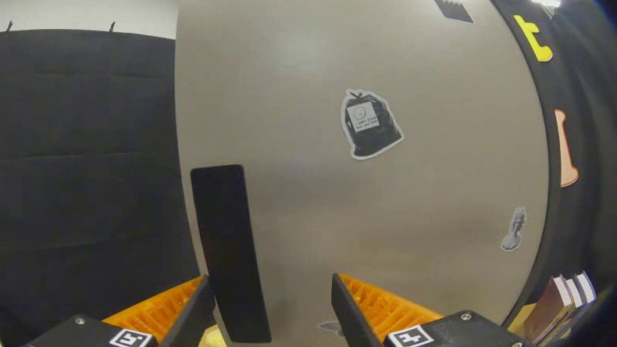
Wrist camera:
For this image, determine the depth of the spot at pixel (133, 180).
About 801 millimetres
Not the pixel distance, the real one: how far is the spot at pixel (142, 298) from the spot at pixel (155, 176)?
About 581 millimetres
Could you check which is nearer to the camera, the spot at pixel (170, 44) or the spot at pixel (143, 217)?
The spot at pixel (143, 217)
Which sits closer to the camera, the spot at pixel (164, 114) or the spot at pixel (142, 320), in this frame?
The spot at pixel (142, 320)
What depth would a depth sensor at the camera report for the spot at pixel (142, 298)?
About 732 millimetres
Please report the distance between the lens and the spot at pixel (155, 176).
About 879 millimetres
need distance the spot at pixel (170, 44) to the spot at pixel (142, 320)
About 1366 millimetres
